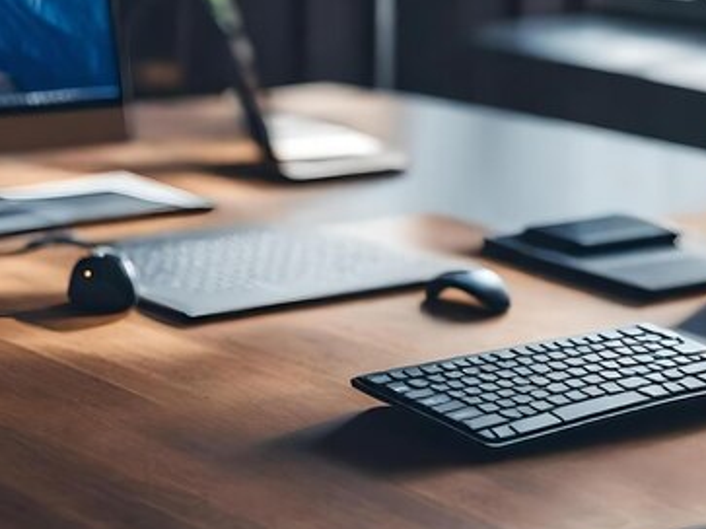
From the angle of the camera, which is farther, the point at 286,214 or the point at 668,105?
the point at 668,105

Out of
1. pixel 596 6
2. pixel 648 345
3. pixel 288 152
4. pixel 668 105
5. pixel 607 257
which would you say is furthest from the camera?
pixel 596 6

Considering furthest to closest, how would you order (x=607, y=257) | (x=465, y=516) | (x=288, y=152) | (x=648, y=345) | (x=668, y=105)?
(x=668, y=105), (x=288, y=152), (x=607, y=257), (x=648, y=345), (x=465, y=516)

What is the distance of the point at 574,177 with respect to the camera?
2759 mm

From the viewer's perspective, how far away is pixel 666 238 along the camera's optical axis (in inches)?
88.8

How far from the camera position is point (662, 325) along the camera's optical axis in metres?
1.96

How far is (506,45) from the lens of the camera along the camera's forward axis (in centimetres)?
467

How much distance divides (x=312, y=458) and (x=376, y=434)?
8 centimetres

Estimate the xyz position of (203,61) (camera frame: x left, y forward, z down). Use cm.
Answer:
(38, 496, -52)

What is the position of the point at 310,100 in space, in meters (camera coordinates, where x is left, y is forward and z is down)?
(0.08, 3.50, -0.30)

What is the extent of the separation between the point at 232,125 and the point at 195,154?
0.89 feet

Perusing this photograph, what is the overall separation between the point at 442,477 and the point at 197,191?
4.03 feet

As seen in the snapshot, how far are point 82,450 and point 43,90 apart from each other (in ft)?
3.45

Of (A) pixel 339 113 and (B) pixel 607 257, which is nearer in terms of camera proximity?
(B) pixel 607 257

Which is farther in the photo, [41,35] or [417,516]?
[41,35]

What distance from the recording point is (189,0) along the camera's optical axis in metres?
4.66

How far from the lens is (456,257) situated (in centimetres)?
228

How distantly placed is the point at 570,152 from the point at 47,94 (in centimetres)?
83

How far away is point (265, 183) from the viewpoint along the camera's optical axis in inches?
108

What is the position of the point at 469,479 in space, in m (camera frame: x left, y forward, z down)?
(-0.09, 1.52, 0.17)

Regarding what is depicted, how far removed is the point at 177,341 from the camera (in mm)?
1942

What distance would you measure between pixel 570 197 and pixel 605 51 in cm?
196

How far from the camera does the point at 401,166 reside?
9.22ft
